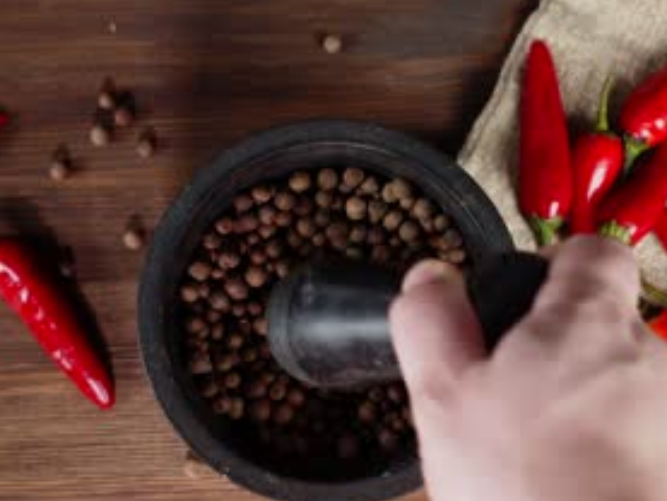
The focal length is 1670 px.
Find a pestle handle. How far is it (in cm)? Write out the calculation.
Pixel: (357, 316)
Endpoints: (270, 338), (545, 278)
Size in the image = sqrt((545 - 270)**2 + (338 - 278)**2) = 281 px
True size ~ 7.8 cm
Depth = focal length * true size / size in the image = 1670 * 7.8 / 281 = 46.4 cm
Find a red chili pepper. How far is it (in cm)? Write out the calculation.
Pixel: (542, 148)
Endpoints: (538, 42), (547, 242)
Size in the image = sqrt((547 - 538)**2 + (242 - 42)**2) = 200 px
True size ~ 6.8 cm
Depth = focal length * true size / size in the image = 1670 * 6.8 / 200 = 56.8 cm
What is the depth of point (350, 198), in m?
0.55
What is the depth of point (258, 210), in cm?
55.2
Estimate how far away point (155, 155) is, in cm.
59.3
